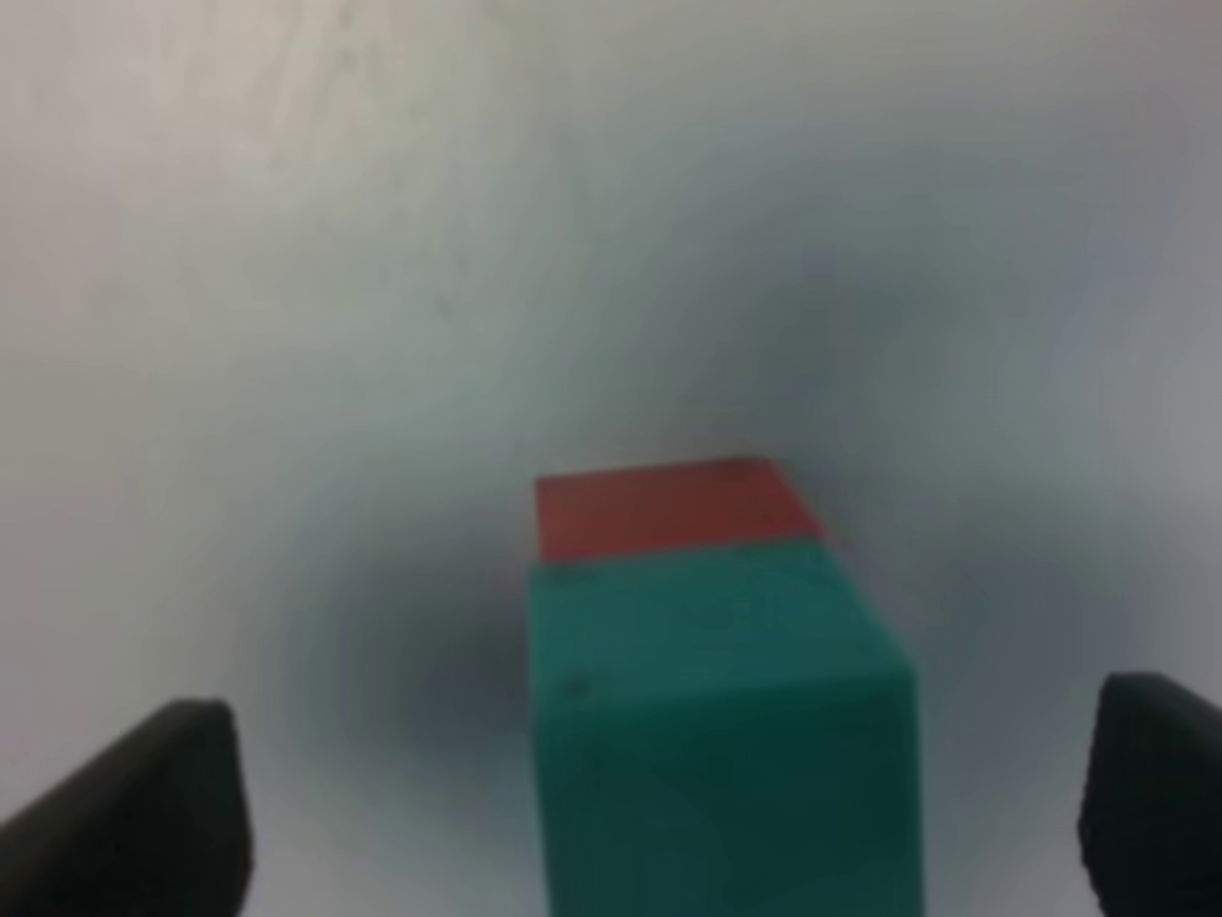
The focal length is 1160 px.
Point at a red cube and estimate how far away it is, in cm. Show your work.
Pixel: (667, 507)
Opposite edges: (538, 521), (798, 496)
Span in the image = √((798 - 538)² + (521 - 496)²) = 261 px
Physical span ≈ 4.0 cm
Depth = focal length · physical span / span in the image = 1160 · 4.0 / 261 = 17.8 cm
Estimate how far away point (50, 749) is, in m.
0.193
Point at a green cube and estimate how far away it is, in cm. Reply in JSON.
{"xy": [715, 736], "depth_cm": 11.8}
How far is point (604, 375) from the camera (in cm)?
19.1
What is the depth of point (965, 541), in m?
0.207
